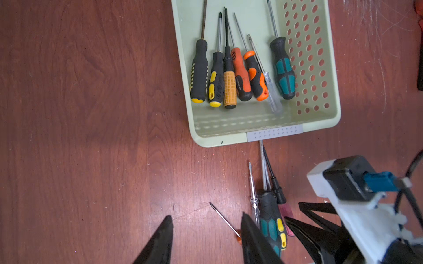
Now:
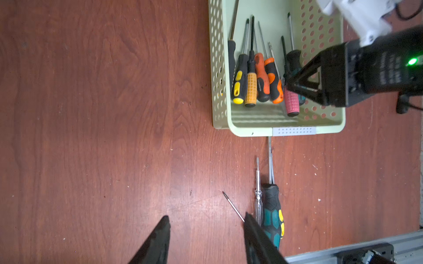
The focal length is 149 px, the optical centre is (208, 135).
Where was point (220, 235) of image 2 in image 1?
[211, 250]
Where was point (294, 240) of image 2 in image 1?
[298, 249]
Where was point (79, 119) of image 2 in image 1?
[50, 145]
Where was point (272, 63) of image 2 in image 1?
[252, 56]
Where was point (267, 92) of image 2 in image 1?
[248, 90]
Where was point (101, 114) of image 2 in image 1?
[71, 136]
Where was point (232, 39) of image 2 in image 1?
[203, 37]
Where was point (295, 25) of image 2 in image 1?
[277, 10]
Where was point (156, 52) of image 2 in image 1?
[123, 65]
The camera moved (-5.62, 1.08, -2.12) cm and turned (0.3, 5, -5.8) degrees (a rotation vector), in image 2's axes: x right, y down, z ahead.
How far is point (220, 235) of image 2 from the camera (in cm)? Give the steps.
Match in image 1: (211, 250)
Lens distortion: small, but non-square pixels can throw off triangulation
Estimated depth ≈ 26.3 cm
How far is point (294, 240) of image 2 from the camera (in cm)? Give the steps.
Match in image 1: (298, 249)
Lens distortion: small, but non-square pixels can throw off triangulation
Estimated depth ≈ 31.0 cm
